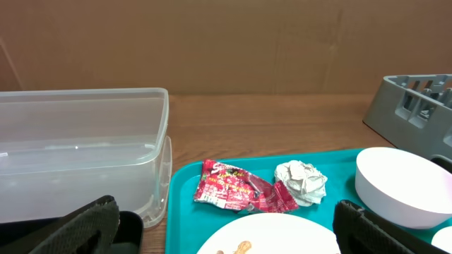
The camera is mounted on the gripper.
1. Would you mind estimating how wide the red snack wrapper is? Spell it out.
Two inches
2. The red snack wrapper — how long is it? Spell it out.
Five inches
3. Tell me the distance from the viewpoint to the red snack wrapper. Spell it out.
Twelve inches
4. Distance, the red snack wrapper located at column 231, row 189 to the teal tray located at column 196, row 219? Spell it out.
Two inches
